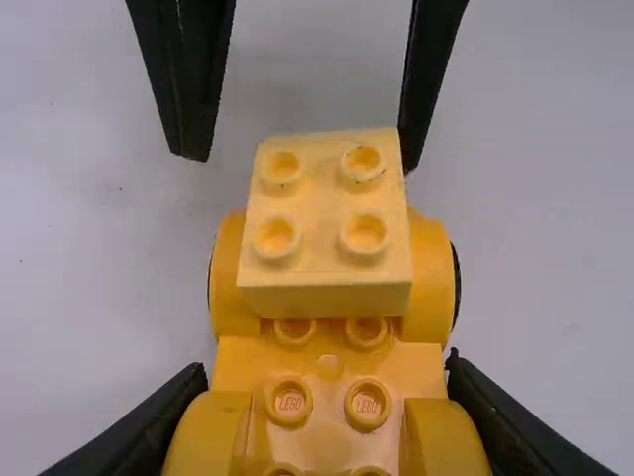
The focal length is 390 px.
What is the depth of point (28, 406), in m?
0.099
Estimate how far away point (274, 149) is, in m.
0.084
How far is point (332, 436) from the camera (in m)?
0.076
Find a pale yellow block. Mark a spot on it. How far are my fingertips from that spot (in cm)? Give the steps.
Where the fingertips would meet: at (327, 382), depth ≈ 9.5 cm
Pale yellow block: at (324, 252), depth ≈ 7.2 cm
Forward = object depth − fingertip depth = 7.2 − 9.5 = -2.3 cm
Right of the fingertips ≈ -0.1 cm
Down from the fingertips ≈ -3.2 cm
Total distance = √(forward² + right² + down²) = √((-2.3)² + (-0.1)² + (-3.2)²) = 3.9 cm
